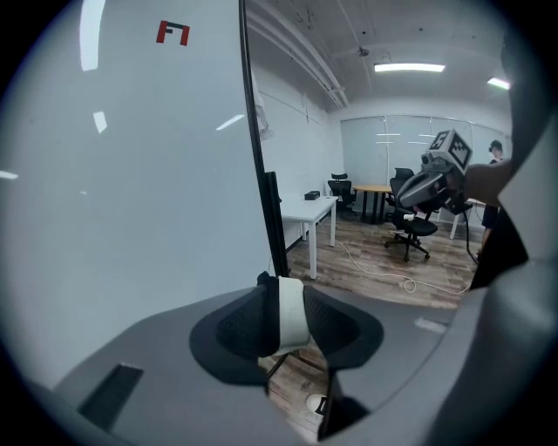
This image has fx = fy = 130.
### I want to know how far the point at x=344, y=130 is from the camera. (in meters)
2.76

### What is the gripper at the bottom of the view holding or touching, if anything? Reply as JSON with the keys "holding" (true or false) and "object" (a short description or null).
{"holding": true, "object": "small white block-like object"}

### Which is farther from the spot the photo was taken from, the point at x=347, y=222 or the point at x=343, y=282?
point at x=347, y=222

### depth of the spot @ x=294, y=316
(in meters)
0.09

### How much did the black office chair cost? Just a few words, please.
Can't tell from the photo.

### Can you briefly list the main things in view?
Gripper, glossy white panel, tables, office chairs, cable, ceiling lights, person

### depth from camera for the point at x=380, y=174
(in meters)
2.65

